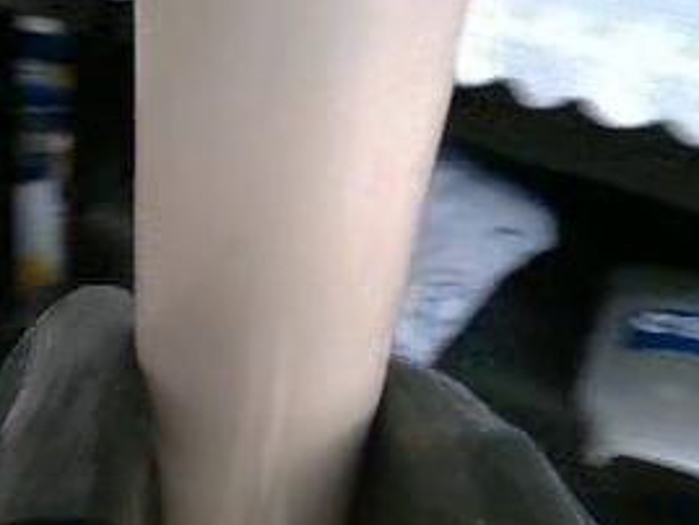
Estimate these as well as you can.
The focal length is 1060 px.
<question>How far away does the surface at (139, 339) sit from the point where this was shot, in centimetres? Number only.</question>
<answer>8.5</answer>
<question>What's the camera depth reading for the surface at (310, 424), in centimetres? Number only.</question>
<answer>8.3</answer>
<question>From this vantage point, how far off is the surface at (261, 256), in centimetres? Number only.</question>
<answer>7.5</answer>
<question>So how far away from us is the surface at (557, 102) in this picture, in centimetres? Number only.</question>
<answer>80.2</answer>
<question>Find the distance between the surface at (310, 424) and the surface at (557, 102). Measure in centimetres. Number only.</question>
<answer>74.5</answer>
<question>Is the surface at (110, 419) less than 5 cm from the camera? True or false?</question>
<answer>false</answer>
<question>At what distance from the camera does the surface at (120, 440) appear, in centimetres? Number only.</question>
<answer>7.8</answer>
